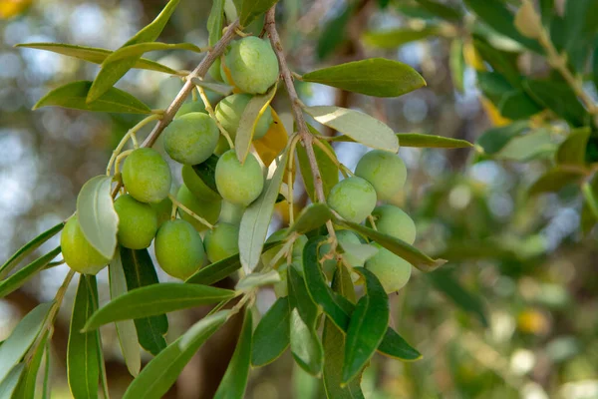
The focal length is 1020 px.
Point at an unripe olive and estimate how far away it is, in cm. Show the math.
Pixel: (178, 248)
Opposite edges: (170, 220), (187, 277)
Span in the image = √((187 − 170)² + (277 − 220)²) = 59 px
True span ≈ 2.3 cm
Distance = focal length × true span ÷ span in the image = 1020 × 2.3 ÷ 59 = 39.8 cm
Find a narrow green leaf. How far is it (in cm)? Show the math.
Pixel: (94, 55)
Opposite edges: (18, 45), (175, 71)
Span in the image = √((175 − 18)² + (71 − 45)²) = 159 px
True span ≈ 6.0 cm
Distance = focal length × true span ÷ span in the image = 1020 × 6.0 ÷ 159 = 38.5 cm
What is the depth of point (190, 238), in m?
0.40
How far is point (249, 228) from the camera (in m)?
0.37
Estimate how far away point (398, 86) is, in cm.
40.8
